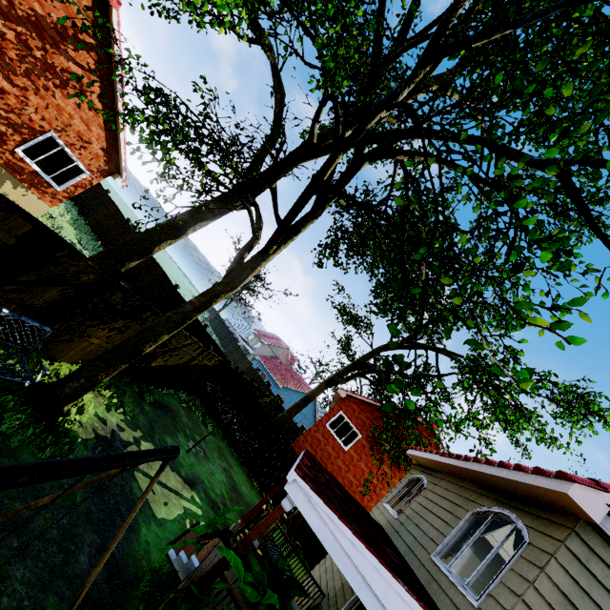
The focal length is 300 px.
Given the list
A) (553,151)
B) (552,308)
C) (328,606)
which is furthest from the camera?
(328,606)

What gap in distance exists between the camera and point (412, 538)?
7.64m

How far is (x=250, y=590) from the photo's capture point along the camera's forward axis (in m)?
4.73

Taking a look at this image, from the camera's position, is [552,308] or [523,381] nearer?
[523,381]

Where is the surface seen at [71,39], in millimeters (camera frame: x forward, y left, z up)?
(9594, 7360, 8350)

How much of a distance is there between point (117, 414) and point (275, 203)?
22.4ft

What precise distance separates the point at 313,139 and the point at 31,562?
44.3ft

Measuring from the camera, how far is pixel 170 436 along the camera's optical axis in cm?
997

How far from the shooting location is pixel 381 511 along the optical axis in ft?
34.6

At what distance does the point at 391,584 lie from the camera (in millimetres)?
4355

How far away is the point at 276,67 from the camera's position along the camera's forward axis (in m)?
10.5

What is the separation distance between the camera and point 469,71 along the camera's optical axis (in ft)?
22.4

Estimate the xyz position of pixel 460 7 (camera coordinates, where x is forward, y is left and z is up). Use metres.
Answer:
(3.14, -1.61, 3.07)

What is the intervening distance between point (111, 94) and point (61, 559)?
45.5 ft

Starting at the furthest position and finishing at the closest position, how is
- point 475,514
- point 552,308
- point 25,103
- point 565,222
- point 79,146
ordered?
point 79,146 → point 25,103 → point 565,222 → point 475,514 → point 552,308

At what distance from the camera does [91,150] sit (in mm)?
12164

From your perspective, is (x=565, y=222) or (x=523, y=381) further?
(x=565, y=222)

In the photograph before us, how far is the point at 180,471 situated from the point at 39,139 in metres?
12.4

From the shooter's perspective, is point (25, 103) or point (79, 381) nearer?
point (79, 381)

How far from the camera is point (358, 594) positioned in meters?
4.34

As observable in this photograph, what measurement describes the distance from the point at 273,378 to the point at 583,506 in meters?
41.4

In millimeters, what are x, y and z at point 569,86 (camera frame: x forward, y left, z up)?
(2371, -2056, 1701)

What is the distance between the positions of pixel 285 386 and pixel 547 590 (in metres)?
38.6
